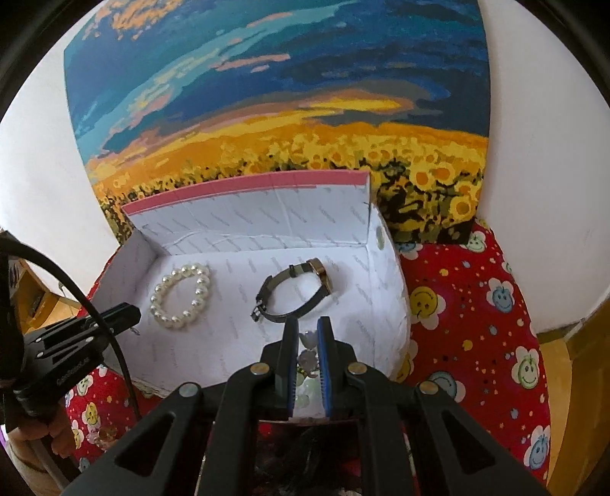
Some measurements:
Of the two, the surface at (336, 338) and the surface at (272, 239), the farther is the surface at (272, 239).
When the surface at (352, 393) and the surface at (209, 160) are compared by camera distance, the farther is the surface at (209, 160).
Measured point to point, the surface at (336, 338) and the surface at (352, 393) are 101 millimeters apart.
